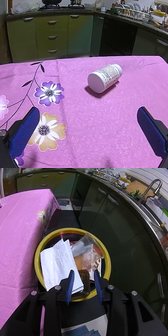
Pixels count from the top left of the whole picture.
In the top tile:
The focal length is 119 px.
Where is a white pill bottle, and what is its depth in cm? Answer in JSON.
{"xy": [104, 77], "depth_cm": 24.3}
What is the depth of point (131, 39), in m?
1.129
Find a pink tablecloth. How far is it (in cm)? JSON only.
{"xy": [127, 103], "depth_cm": 24.0}
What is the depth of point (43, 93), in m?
0.241
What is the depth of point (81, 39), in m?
1.827
